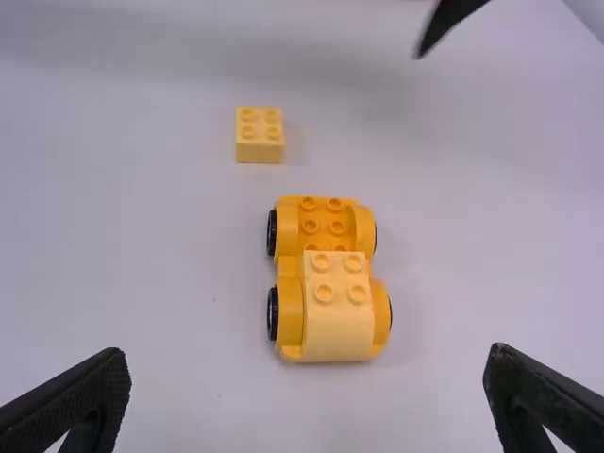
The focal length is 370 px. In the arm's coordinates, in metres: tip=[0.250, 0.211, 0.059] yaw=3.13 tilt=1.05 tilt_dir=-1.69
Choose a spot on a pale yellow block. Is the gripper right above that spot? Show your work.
Pale yellow block: at (338, 307)
Where the gripper would land: (269, 416)
Error right in the picture ≈ 0.025 m
Error up in the picture ≈ 0.040 m
Picture right, in the arm's axes = (cos(yaw), sin(yaw)) = (cos(3.13), sin(3.13)) = (-1.000, 0.012)
Picture up, in the arm's axes = (-sin(yaw), cos(yaw)) = (-0.012, -1.000)
Move = error right · picture right + error up · picture up = 0.025 · (-1.000, 0.012) + 0.040 · (-0.012, -1.000) = (-0.025, -0.040) m
Goal = tip + move = (0.250, 0.211) + (-0.025, -0.040) = (0.225, 0.171) m
Distance to move = √((-0.025)² + (-0.040)²) = 0.047 m
Lined up (within 0.02 m)? 0.047 ≥ 0.02, so no
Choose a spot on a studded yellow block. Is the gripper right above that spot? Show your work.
Studded yellow block: at (259, 125)
Where the gripper would land: (269, 416)
Error right in the picture ≈ -0.018 m
Error up in the picture ≈ 0.173 m
Picture right, in the arm's axes = (cos(yaw), sin(yaw)) = (cos(3.13), sin(3.13)) = (-1.000, 0.012)
Picture up, in the arm's axes = (-sin(yaw), cos(yaw)) = (-0.012, -1.000)
Move = error right · picture right + error up · picture up = -0.018 · (-1.000, 0.012) + 0.173 · (-0.012, -1.000) = (0.016, -0.173) m
Goal = tip + move = (0.250, 0.211) + (0.016, -0.173) = (0.266, 0.038) m
Distance to move = √(0.016² + (-0.173)²) = 0.174 m
Lined up (within 0.02 m)? 0.174 ≥ 0.02, so no
